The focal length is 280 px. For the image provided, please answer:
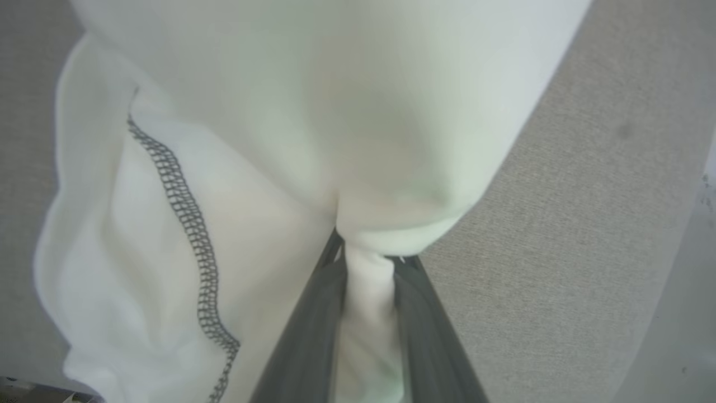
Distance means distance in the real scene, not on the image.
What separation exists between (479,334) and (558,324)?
0.190 ft

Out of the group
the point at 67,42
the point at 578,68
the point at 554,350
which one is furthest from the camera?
the point at 554,350

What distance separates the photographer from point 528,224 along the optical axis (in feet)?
0.53

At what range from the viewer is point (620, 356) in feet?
0.63

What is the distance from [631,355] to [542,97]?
20.6cm

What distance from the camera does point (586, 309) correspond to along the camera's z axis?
7.05 inches

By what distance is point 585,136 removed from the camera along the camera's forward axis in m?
0.16

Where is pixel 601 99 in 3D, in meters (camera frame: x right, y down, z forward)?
(0.148, -0.061, 0.162)

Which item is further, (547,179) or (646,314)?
(646,314)

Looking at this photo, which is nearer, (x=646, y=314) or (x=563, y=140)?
(x=563, y=140)

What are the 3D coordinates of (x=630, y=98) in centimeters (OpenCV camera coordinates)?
(17.4, -6.4, 16.8)

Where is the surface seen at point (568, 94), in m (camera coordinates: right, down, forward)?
(0.122, -0.061, 0.157)

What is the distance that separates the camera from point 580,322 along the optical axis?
0.18 meters

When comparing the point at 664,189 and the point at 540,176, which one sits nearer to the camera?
the point at 540,176

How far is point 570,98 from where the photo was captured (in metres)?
0.16

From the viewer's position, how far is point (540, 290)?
6.67 inches

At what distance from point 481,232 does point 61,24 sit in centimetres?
22.8

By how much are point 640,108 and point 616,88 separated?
1.03 inches

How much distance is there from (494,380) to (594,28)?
22.6 centimetres

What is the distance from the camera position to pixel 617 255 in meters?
0.18

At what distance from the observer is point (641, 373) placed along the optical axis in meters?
0.20

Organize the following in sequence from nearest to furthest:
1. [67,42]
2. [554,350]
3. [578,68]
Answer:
[67,42] < [578,68] < [554,350]

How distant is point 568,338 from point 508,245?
0.09 meters
